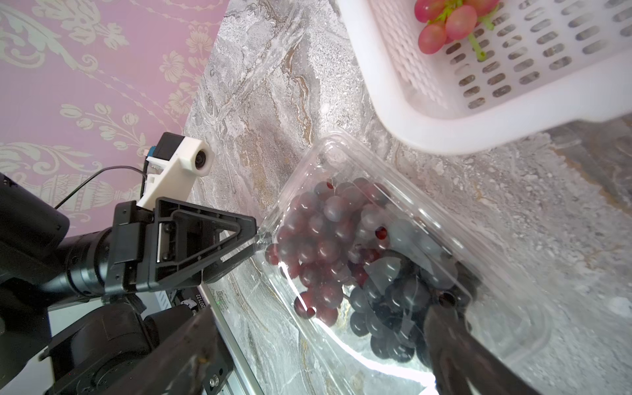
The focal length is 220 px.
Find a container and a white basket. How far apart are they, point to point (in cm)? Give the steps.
Container: at (301, 246), depth ~ 17.6 cm
White basket: at (453, 103), depth ~ 17.9 cm
Offset in the image plane ~ 16.2 cm
Depth offset = 17.9 - 17.6 = 0.3 cm
Total distance = sqrt(offset in the image plane**2 + depth offset**2) = sqrt(16.2**2 + 0.3**2) = 16.2 cm
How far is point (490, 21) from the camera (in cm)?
16.7
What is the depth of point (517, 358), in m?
0.154
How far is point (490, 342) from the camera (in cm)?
16.2
